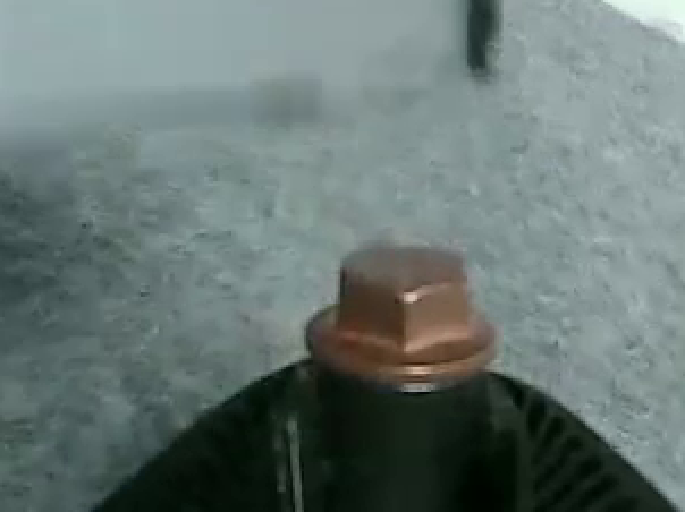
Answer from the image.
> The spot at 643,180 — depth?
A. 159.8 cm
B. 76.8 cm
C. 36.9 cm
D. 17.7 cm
C. 36.9 cm
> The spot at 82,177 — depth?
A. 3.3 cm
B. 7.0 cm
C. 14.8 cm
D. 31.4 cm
D. 31.4 cm
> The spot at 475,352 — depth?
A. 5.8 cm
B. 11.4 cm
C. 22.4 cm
B. 11.4 cm
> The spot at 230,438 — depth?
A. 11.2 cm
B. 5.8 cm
A. 11.2 cm
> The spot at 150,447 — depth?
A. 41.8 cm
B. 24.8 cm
B. 24.8 cm
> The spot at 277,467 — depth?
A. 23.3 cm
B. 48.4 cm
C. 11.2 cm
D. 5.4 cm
C. 11.2 cm
